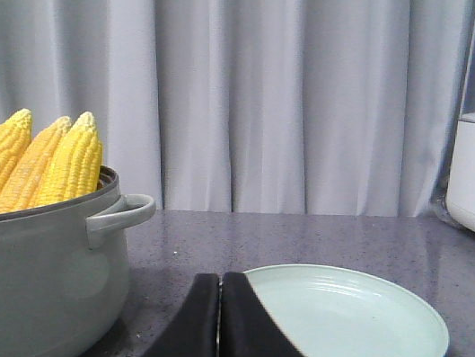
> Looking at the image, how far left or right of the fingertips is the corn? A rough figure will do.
170 millimeters to the left to line up with the corn.
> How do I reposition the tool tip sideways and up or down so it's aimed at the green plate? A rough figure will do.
Needs 115 millimeters to the right and 176 millimeters down to point at the green plate.
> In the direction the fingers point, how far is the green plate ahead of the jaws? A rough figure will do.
That'd be 218 millimeters.
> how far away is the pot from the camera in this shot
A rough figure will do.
286 millimeters or so.
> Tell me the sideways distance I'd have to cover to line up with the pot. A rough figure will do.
Approximately 127 millimeters to the left.
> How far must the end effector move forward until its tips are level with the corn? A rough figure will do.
It's 288 millimeters.
